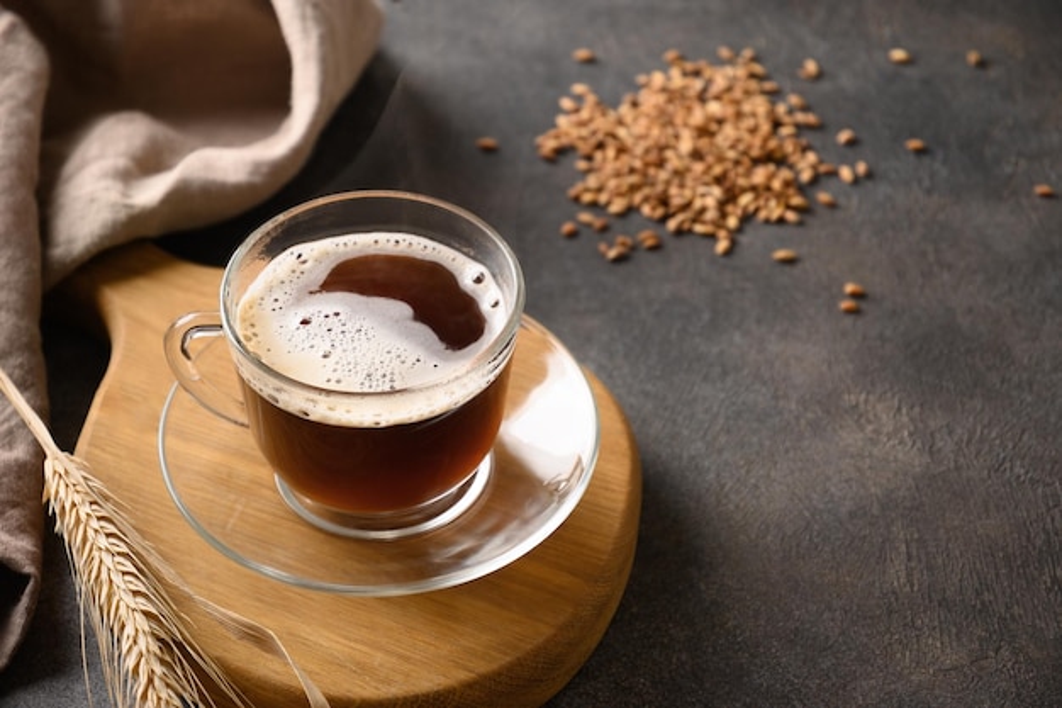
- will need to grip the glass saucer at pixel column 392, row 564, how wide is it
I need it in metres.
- Approximately 0.127 metres.
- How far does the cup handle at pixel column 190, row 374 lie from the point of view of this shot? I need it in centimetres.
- Maybe 59.5 centimetres.
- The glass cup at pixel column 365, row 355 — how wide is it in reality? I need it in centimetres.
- 9.9 centimetres, roughly.
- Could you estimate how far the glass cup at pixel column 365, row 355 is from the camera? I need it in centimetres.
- Close to 55.3 centimetres.
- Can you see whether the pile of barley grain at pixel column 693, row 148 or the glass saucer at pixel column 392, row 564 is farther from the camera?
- The pile of barley grain is the more distant one.
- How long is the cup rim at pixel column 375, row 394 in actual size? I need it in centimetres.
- I'd put the cup rim at pixel column 375, row 394 at 8.6 centimetres.
